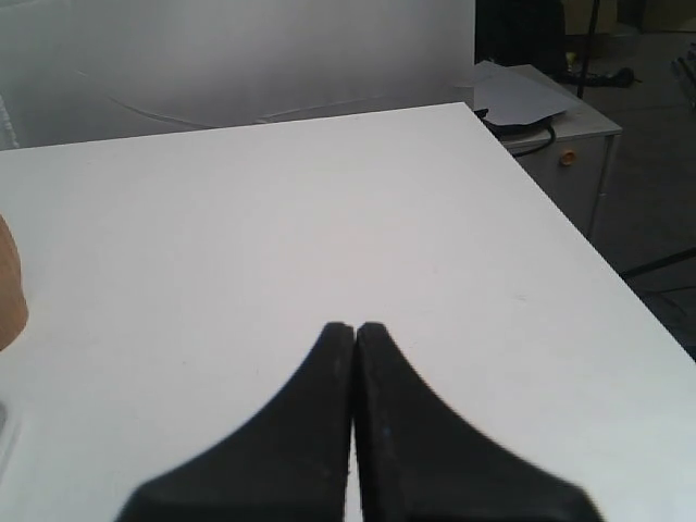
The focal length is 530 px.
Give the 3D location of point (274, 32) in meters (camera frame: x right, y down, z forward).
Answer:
(-0.098, -0.282, 0.735)

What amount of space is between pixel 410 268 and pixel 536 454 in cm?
17.5

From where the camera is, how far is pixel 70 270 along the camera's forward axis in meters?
0.454

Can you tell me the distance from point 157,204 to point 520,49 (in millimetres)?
2714

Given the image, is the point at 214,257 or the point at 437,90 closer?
the point at 214,257

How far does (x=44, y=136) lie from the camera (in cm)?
76.4

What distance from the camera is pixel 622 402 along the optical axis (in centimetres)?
31.6

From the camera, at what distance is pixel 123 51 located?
0.722m

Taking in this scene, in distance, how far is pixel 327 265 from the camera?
44.1 cm

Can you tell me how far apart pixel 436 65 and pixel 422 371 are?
1.796 ft

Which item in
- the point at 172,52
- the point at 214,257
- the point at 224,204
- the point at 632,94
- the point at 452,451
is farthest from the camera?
the point at 632,94

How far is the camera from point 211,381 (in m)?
0.346

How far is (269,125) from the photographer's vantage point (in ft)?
2.280

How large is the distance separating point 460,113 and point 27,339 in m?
0.540

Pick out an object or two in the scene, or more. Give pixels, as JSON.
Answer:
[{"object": "mortar", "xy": [8, 286]}]

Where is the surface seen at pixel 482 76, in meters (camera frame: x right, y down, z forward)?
(0.304, -0.364, 1.208)

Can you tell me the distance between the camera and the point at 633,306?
0.383 m

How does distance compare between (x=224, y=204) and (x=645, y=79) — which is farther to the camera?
(x=645, y=79)
